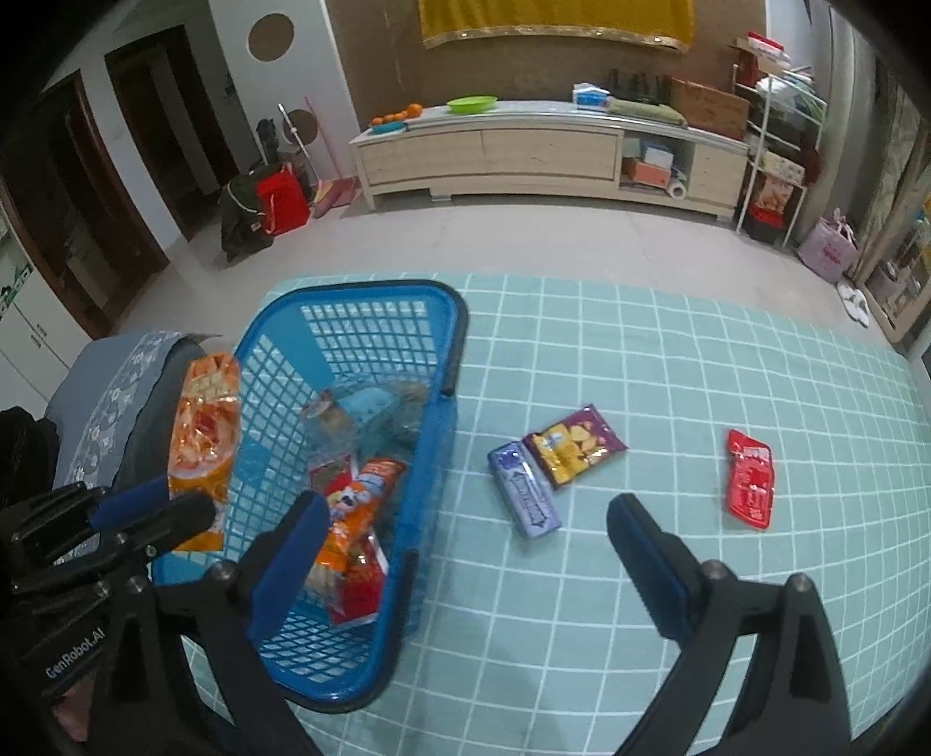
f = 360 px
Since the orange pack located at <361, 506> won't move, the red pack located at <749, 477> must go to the left in the image to meet it.
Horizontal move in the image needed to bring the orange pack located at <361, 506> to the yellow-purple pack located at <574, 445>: right.
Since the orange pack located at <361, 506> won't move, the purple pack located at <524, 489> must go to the left in the image to meet it.
